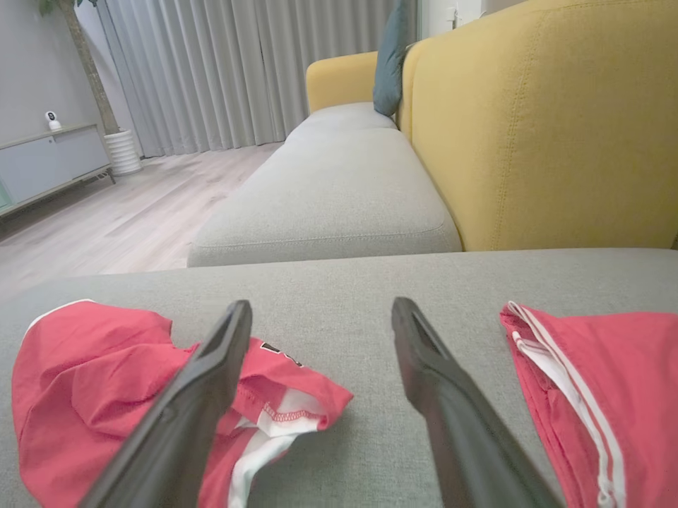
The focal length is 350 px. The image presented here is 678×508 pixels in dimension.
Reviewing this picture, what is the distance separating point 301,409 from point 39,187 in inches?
111.91

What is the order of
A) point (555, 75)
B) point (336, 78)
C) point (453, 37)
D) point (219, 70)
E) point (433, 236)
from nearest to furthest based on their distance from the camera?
point (555, 75) < point (433, 236) < point (453, 37) < point (336, 78) < point (219, 70)

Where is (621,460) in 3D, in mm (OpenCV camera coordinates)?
(156, 113, 185)

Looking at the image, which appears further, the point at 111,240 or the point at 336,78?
the point at 336,78

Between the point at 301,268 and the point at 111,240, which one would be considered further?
the point at 111,240

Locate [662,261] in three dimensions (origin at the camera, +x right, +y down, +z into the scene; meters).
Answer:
(0.395, 0.009, 0.435)

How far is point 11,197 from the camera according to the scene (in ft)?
6.523

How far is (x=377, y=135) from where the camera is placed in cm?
140.6

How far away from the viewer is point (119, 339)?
0.284 meters

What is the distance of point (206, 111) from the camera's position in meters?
3.692

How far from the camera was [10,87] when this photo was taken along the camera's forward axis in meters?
2.362

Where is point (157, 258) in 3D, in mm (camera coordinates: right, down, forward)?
(-791, 19, 1469)

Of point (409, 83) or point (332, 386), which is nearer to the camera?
point (332, 386)

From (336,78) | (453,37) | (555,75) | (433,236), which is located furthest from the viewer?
(336,78)

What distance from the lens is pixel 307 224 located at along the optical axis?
2.272 ft

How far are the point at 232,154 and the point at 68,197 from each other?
1470mm

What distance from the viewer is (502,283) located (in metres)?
0.397

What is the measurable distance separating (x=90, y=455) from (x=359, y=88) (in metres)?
2.824

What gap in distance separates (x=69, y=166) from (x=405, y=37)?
2.422m

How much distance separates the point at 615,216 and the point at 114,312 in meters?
0.684

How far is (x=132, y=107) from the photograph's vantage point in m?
3.720

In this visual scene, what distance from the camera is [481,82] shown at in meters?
0.604

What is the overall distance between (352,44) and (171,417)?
3877mm
